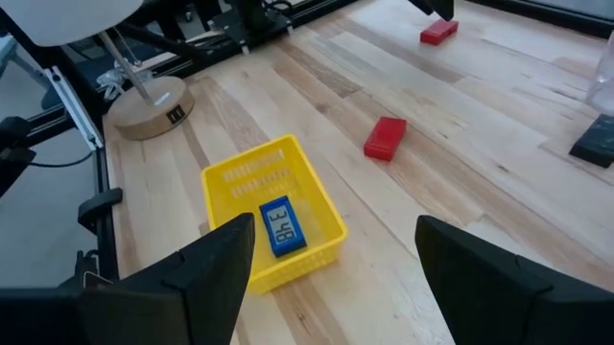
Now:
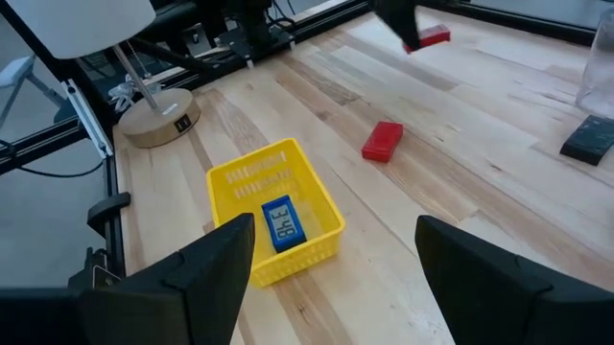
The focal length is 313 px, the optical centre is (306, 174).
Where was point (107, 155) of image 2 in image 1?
[97, 147]
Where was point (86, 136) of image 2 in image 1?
[74, 126]
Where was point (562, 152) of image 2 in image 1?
[572, 153]
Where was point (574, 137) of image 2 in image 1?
[585, 138]
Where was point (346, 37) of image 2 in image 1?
[347, 22]
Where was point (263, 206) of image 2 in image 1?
[261, 207]
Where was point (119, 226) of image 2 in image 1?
[111, 225]
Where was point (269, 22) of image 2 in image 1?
[264, 6]
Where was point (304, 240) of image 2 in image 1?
[304, 244]
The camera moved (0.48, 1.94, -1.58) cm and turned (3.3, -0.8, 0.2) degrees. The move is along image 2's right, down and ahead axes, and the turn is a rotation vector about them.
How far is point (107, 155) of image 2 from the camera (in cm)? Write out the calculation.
Same point in image 1: (97, 147)
Lens distortion: small
Corrected for the turn = (97, 147) rotated by (-3.3, 0.8, -0.2) degrees = (104, 166)
Parallax in y = 166 − 155 = 11 px
Pixels from centre = 166 − 174 = -8 px
Depth = (focal length × move down − pixels from centre × move ahead) ÷ parallax = (313 × 1.94 − (-8) × (-1.58)) ÷ 11 = (607.22 − 12.64) ÷ 11 = 594.58 ÷ 11 = 54.1 cm
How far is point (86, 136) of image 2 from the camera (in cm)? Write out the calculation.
Same point in image 1: (74, 126)
Lens distortion: small
Corrected for the turn = (74, 126) rotated by (-3.3, 0.8, -0.2) degrees = (82, 145)
Parallax in y = 145 − 136 = 9 px, too small to triangulate
Depth by eye ≈ 61.1 cm
